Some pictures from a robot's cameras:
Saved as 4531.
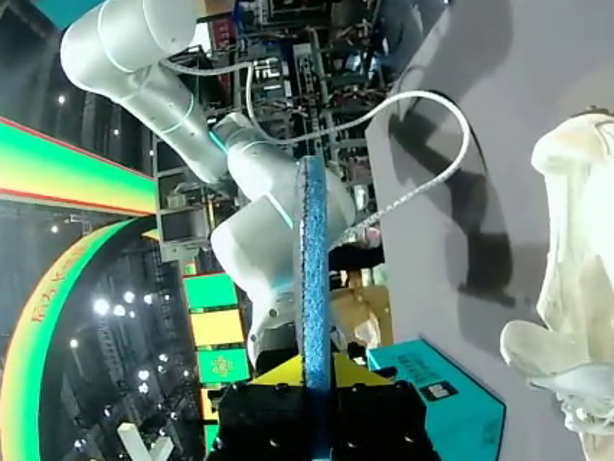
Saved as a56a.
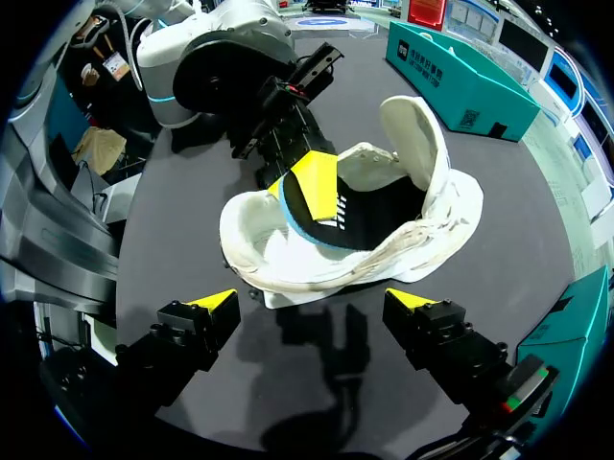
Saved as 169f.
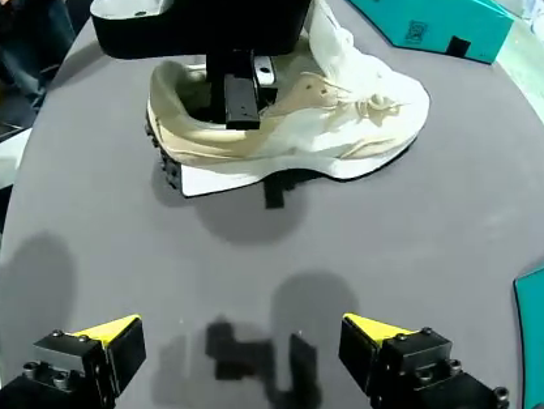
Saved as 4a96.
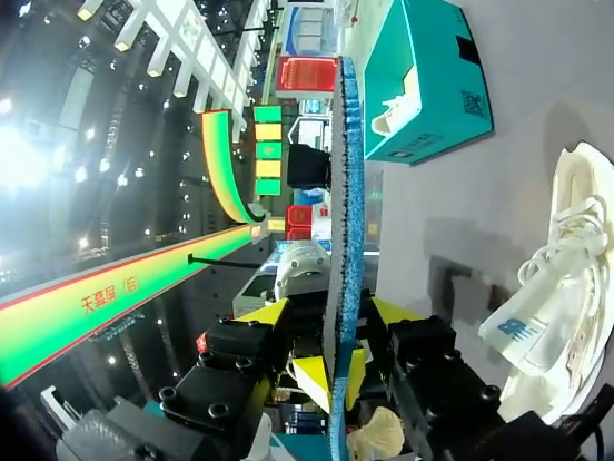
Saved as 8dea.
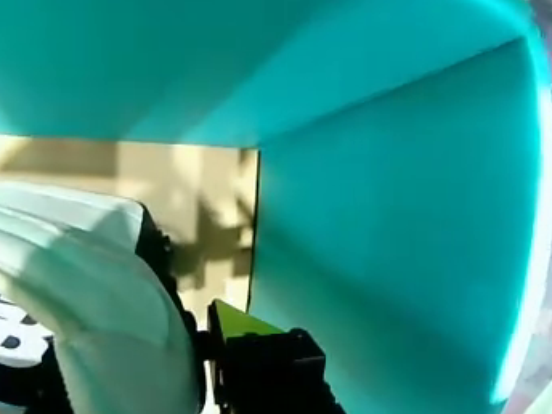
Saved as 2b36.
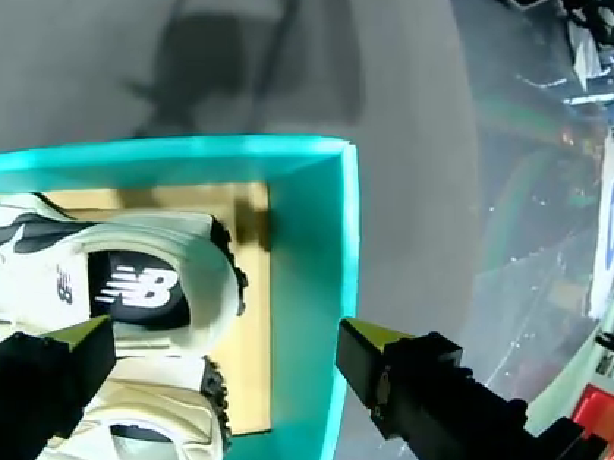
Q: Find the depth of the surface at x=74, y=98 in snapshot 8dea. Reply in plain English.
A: 0.08m.
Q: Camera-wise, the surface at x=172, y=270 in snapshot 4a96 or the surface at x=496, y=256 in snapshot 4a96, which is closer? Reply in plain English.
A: Closer: the surface at x=496, y=256 in snapshot 4a96
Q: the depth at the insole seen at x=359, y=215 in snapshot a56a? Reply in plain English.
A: That's 0.15m.
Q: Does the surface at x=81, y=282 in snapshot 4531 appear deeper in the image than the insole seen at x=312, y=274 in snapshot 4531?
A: Yes
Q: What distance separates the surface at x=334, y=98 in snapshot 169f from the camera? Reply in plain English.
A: The surface at x=334, y=98 in snapshot 169f sits about 0.20m away.
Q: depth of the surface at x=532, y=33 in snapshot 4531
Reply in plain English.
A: Looks like 0.20m.
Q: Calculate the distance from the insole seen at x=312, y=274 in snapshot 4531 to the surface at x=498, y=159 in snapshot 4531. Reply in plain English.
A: approx 0.35m
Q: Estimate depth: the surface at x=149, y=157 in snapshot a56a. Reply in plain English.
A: About 0.32m from the camera.
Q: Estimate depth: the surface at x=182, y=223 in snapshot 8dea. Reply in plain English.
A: The depth is 0.15m.
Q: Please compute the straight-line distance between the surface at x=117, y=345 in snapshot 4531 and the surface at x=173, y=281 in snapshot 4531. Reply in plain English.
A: roughly 2.33m
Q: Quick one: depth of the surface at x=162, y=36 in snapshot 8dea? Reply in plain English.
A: Maybe 0.05m.
